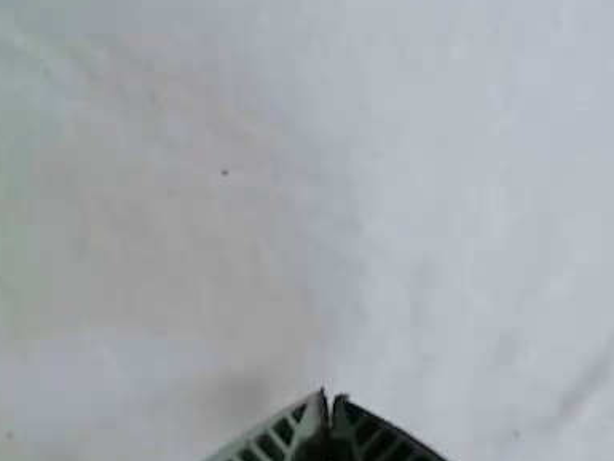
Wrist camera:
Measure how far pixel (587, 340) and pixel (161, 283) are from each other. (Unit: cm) 8.1
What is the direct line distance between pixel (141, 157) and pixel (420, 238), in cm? 5.4
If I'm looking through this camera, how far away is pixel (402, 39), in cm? 13.3
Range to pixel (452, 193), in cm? 13.3
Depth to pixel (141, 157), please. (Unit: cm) 13.8
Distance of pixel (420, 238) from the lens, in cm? 13.3
